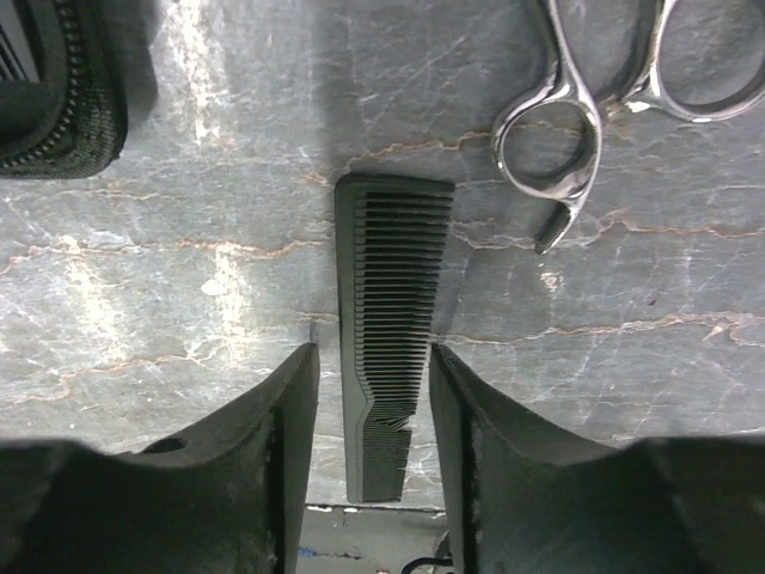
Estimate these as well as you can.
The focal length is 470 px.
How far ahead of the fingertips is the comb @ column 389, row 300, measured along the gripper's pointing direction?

0.2 inches.

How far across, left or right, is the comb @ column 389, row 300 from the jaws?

0.2 inches to the right.

